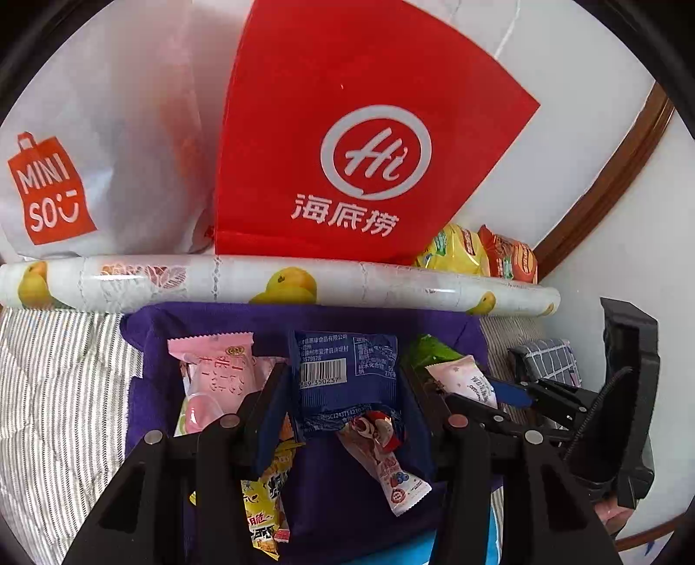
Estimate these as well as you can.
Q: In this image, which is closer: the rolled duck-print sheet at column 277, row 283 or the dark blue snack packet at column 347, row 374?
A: dark blue snack packet
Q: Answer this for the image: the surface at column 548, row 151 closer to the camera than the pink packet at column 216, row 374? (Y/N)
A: N
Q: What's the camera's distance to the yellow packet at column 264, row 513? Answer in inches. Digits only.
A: 4.2
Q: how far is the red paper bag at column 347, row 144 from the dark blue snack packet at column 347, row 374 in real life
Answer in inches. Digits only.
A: 5.9
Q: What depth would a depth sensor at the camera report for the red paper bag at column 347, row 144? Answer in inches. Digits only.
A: 6.4
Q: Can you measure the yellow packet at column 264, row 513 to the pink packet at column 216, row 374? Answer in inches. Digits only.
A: 3.3
